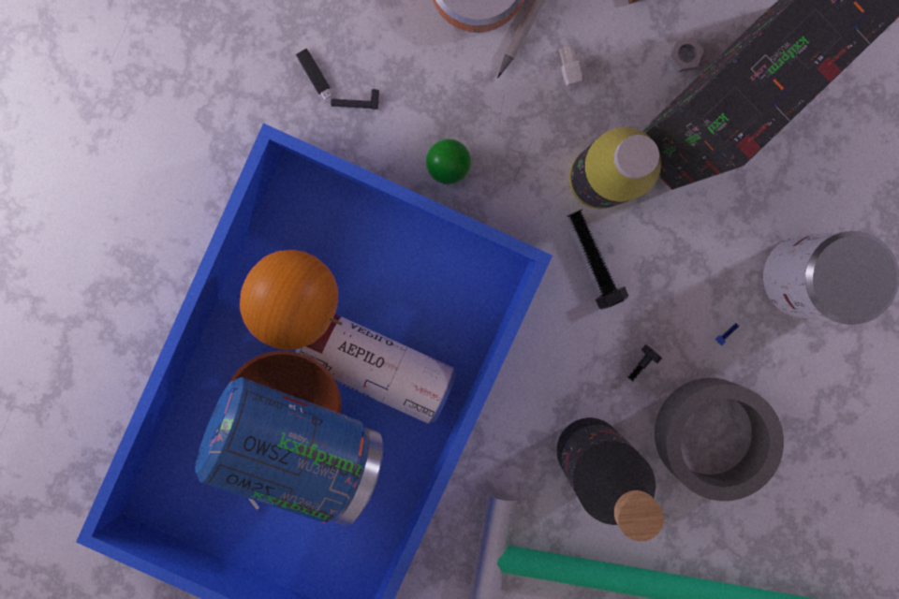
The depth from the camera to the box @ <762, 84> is 63.8 cm.
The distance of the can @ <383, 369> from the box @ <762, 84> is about 37.2 cm.
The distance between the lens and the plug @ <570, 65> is 83.3 cm.
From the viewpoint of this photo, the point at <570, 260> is 85.0 cm away.
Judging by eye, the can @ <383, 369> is 79.8 cm from the camera.
